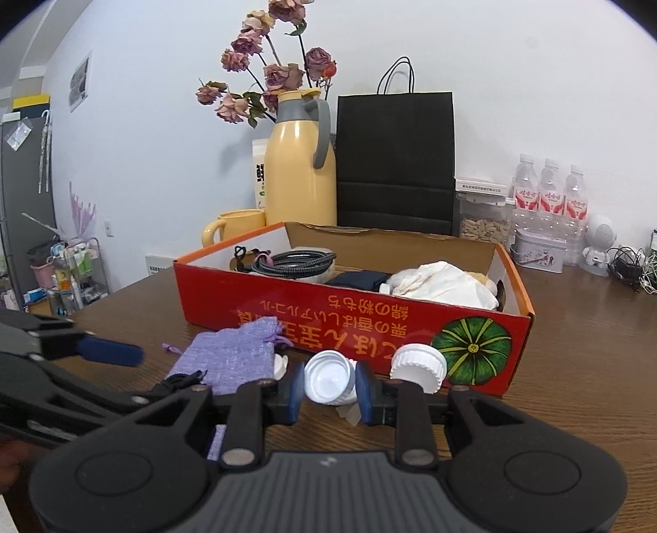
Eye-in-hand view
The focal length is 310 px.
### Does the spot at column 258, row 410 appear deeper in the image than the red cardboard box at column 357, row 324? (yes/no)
No

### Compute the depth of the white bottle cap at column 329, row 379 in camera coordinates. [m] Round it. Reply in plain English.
From the viewpoint of this photo, the white bottle cap at column 329, row 379 is 0.15m away.

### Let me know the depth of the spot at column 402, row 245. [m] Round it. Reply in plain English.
The estimated depth of the spot at column 402, row 245 from the camera is 0.42m.

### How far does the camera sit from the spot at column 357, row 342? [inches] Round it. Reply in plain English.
The distance from the camera to the spot at column 357, row 342 is 9in.

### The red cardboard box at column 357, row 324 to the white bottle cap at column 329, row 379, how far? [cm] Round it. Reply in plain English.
The distance of the red cardboard box at column 357, row 324 from the white bottle cap at column 329, row 379 is about 8cm.

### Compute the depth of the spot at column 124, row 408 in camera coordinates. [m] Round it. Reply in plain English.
The spot at column 124, row 408 lies at roughly 0.11m from the camera.

